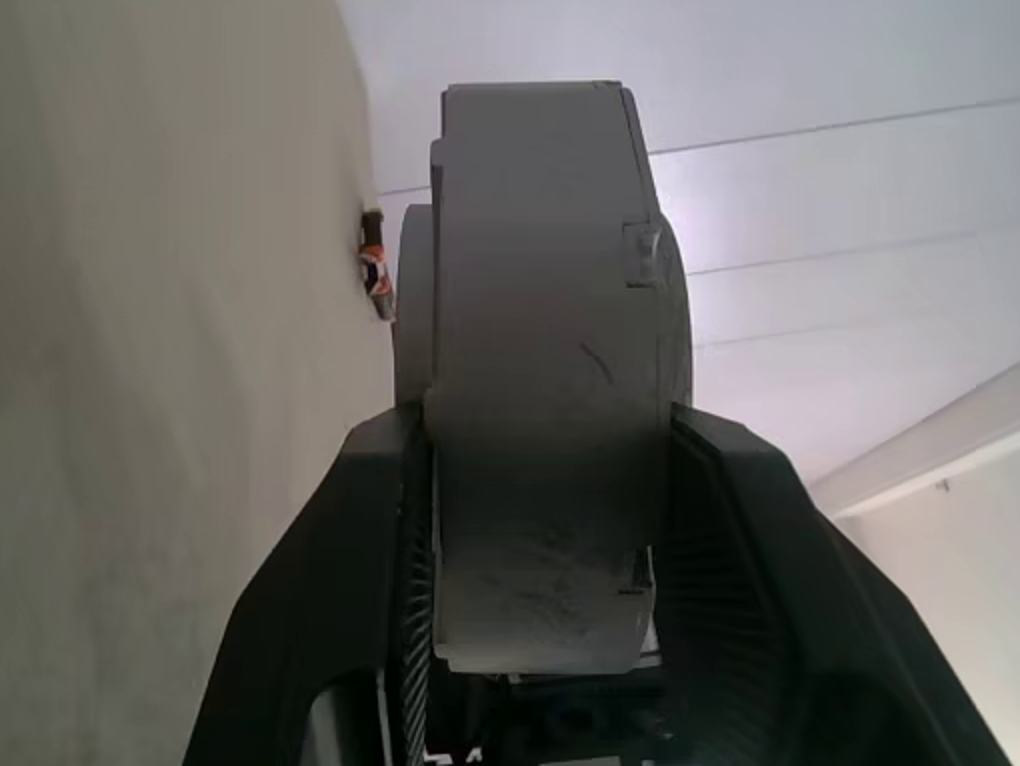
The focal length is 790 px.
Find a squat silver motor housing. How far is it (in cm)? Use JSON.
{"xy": [541, 285], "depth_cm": 9.3}
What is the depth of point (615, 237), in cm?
9.7
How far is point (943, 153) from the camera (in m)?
0.856
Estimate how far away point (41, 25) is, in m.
0.163
